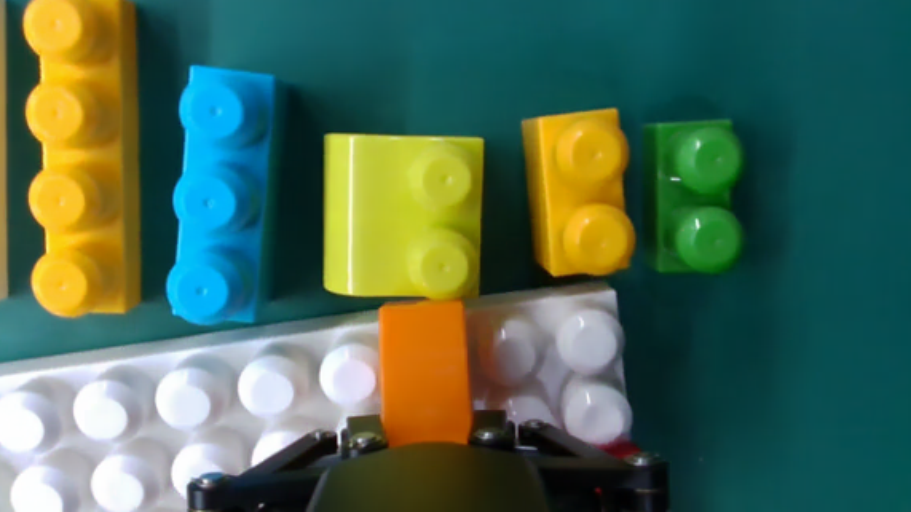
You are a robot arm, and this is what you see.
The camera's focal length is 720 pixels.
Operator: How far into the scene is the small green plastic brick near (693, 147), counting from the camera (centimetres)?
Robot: 28.6 centimetres.
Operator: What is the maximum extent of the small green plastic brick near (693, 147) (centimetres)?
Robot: 6.2 centimetres.
